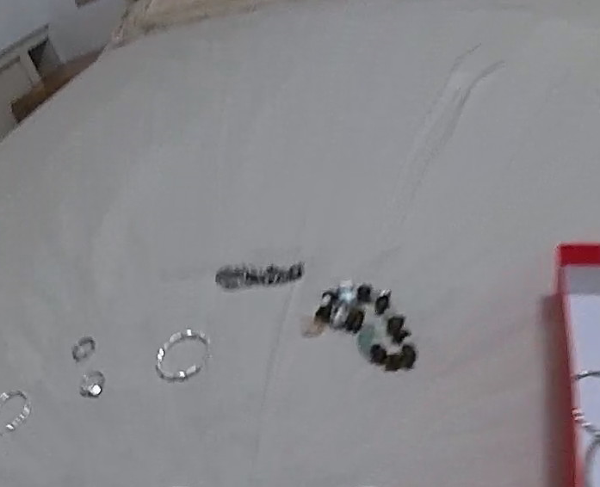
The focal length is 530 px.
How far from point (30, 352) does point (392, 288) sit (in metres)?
0.285

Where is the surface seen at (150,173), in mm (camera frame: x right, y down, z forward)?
(-167, -84, 585)

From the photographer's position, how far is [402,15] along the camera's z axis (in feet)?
2.962

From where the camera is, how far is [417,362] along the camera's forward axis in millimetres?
283

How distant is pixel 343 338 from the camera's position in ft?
1.023

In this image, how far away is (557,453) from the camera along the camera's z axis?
218 mm

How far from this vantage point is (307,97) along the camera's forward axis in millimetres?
648

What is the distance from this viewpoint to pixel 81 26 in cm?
190.3

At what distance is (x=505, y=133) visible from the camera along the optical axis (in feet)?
1.545

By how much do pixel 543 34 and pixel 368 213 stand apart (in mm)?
529

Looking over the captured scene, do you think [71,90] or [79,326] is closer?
[79,326]

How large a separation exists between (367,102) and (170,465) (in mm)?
455

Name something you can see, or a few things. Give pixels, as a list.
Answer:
- silver chain bracelet [260, 274]
- dark beaded bracelet [365, 323]

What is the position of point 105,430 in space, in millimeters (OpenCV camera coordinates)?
(-121, 112, 298)

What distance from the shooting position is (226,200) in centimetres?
48.3

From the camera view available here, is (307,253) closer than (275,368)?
No

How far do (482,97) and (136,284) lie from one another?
0.406m

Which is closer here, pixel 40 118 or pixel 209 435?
pixel 209 435
